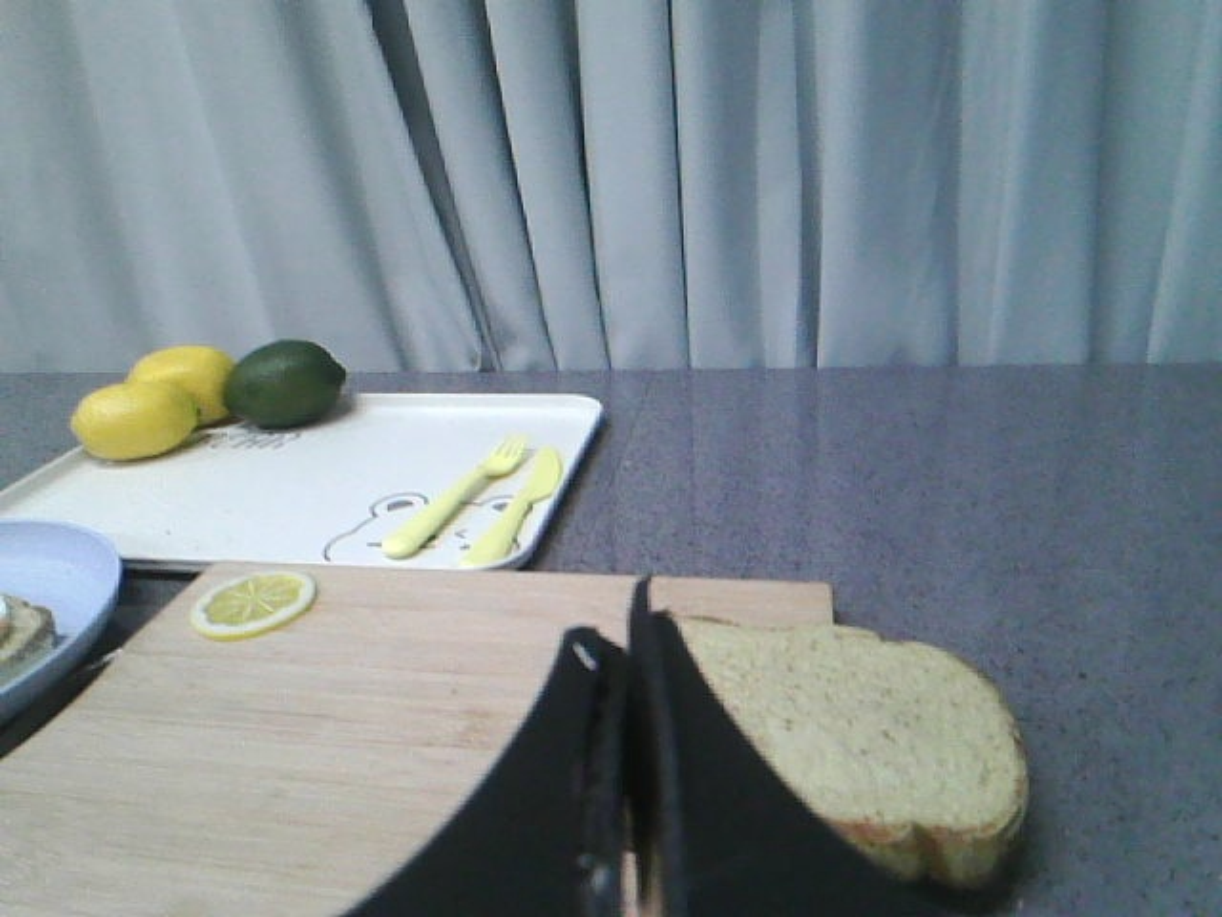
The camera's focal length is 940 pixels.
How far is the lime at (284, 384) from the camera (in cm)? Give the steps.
Real size ≈ 8.5 cm
Opposite edges: (226, 384), (342, 384)
Apparent size = 342 − 226 = 116 px
Distance from the camera = focal length × real size / apparent size = 940 × 8.5 / 116 = 68.9 cm
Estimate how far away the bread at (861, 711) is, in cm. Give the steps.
Real size ≈ 12.2 cm
Opposite edges: (766, 628), (1012, 842)
Apparent size = √((1012 − 766)² + (842 − 628)²) = 326 px
Distance from the camera = focal length × real size / apparent size = 940 × 12.2 / 326 = 35.2 cm
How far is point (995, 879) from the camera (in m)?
0.314
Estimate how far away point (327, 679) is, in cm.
41.1
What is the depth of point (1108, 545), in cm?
50.2
